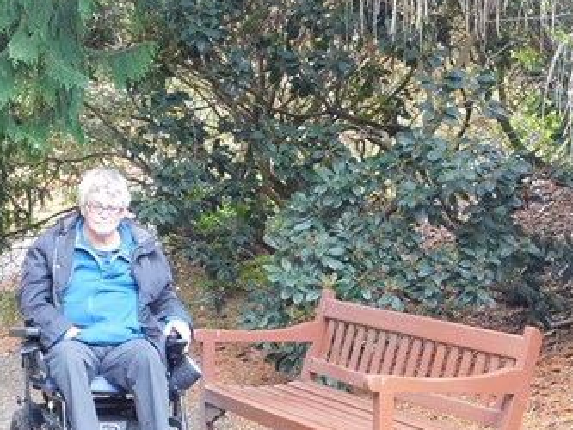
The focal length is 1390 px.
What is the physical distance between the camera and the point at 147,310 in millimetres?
5979

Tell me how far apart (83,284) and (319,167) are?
8.16 feet

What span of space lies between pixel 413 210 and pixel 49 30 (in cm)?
223

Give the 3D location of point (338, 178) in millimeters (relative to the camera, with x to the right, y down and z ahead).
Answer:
(293, -210, 7907)

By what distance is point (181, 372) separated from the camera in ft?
19.2

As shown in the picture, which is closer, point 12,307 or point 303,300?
point 303,300

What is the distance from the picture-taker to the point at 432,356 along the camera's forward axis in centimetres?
602

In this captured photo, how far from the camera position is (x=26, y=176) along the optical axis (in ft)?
33.4

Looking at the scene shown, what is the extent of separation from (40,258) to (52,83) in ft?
5.95

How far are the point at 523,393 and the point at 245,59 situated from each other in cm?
405

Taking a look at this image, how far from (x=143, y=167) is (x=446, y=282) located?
7.94 feet

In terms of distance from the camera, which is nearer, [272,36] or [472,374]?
[472,374]

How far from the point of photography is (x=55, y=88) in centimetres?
752

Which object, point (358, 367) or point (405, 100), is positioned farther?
point (405, 100)

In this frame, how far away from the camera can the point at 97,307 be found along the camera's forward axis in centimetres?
587

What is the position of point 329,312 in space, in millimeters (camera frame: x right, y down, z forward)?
(203, 459, 6584)

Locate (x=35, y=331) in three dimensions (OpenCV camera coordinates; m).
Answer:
(-1.02, 0.47, 5.71)

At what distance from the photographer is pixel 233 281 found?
9252 mm

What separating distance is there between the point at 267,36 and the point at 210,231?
1367mm

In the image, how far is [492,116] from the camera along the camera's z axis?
25.9 ft

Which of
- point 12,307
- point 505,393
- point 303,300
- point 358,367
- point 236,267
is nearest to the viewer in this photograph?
point 505,393

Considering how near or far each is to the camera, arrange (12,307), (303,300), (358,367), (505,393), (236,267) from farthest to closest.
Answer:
(12,307), (236,267), (303,300), (358,367), (505,393)

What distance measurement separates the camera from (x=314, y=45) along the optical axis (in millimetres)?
8567
